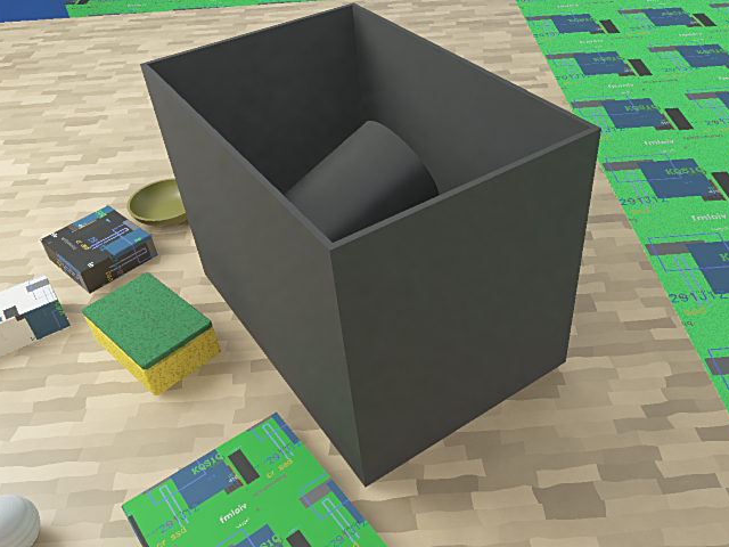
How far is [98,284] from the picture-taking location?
69.9 cm

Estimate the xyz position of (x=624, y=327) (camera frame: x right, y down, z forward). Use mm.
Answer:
(229, 48, 600)

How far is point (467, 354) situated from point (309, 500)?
14.9cm

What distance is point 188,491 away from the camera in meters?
0.498

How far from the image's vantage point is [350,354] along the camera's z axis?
16.37 inches

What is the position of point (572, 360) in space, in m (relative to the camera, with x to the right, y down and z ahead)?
(0.175, 0.073, 0.577)

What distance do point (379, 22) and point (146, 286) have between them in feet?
1.023

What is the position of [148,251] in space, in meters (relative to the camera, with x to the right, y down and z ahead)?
(-0.220, -0.023, 0.725)

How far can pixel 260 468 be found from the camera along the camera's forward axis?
1.663 feet

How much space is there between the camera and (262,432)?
0.531 metres

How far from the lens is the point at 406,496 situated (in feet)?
1.627

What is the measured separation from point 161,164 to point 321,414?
0.477 m

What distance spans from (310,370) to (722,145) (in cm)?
183.0

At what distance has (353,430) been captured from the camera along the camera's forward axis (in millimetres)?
467

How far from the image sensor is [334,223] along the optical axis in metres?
0.457

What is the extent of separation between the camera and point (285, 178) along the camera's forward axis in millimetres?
692

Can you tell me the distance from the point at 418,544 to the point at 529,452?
109 mm
